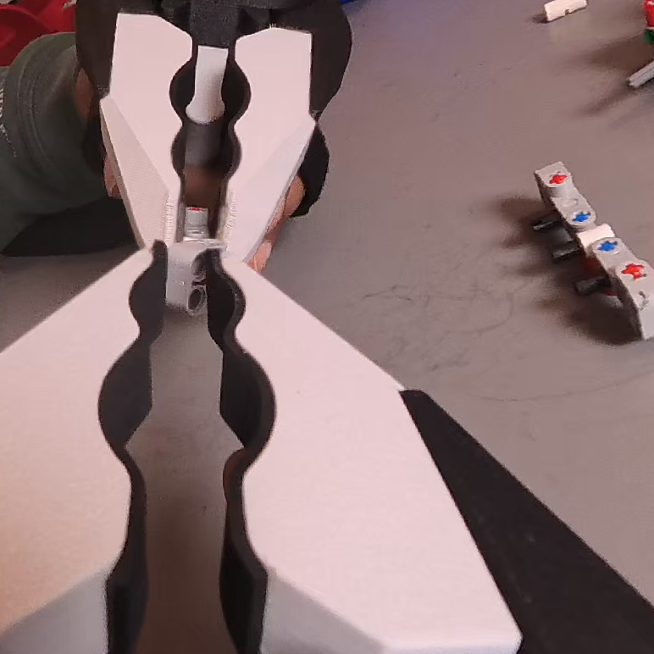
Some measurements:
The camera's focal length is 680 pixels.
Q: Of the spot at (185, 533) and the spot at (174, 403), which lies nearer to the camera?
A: The spot at (185, 533)
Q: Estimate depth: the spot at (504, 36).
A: Around 35.0 centimetres
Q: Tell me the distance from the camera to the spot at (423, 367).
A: Around 22.2 centimetres
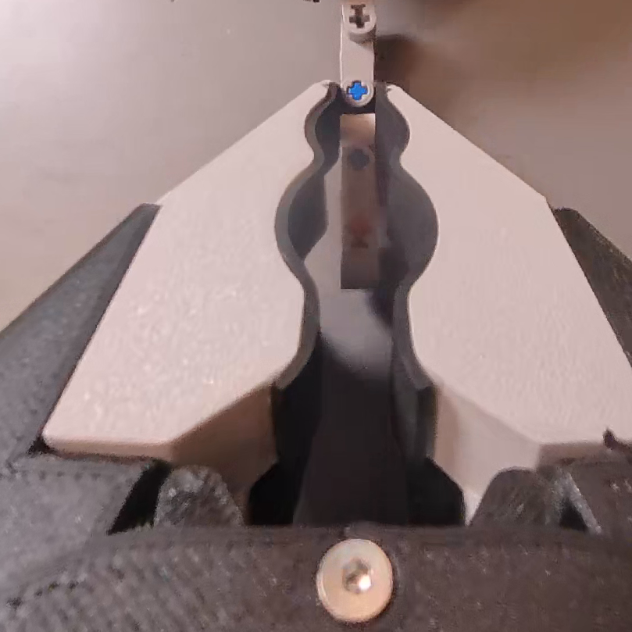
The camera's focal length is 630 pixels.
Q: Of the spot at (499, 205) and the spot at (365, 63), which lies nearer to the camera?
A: The spot at (499, 205)
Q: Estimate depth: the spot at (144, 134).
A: Around 15.6 centimetres
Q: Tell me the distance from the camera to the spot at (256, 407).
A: Around 7.4 centimetres
